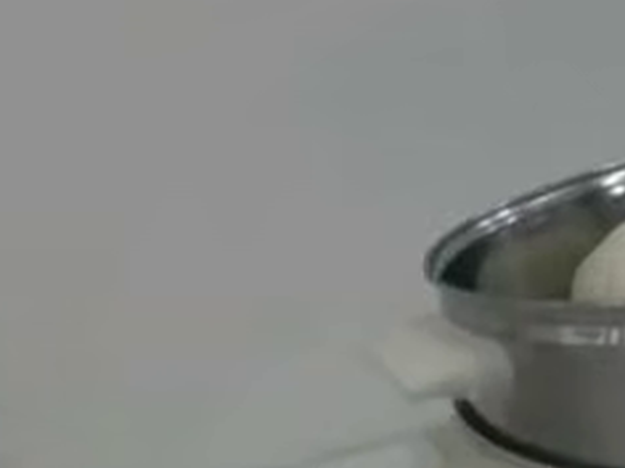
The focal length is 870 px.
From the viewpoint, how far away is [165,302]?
753 mm

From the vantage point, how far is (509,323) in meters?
0.365

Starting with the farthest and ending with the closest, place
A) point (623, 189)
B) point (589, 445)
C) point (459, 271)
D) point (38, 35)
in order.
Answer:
point (38, 35), point (623, 189), point (459, 271), point (589, 445)

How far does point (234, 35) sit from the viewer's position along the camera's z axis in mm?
722

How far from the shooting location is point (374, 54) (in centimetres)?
73.7

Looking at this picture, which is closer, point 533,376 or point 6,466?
point 533,376

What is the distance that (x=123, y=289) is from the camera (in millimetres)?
747

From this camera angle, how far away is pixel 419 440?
0.781 m

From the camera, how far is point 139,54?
0.716m

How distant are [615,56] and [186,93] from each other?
33.9 centimetres

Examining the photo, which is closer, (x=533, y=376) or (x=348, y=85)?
(x=533, y=376)

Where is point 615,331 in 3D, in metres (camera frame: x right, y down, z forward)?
(0.104, 0.035, 0.333)

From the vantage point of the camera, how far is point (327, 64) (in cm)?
73.5

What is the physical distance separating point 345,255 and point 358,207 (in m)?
0.042

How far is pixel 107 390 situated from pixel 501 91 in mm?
416

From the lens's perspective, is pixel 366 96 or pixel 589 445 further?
pixel 366 96

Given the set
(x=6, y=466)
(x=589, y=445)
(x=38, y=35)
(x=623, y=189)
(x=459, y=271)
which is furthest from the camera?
(x=6, y=466)

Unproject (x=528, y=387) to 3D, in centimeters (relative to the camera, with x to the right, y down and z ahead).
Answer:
(8.3, 6.1, 36.8)

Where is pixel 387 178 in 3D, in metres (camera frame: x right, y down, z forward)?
(0.058, -0.045, 0.756)

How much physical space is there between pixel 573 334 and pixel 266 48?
0.447 metres

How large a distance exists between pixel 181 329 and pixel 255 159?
160mm

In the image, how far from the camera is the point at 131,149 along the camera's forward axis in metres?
0.728

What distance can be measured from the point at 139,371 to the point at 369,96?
1.005 ft
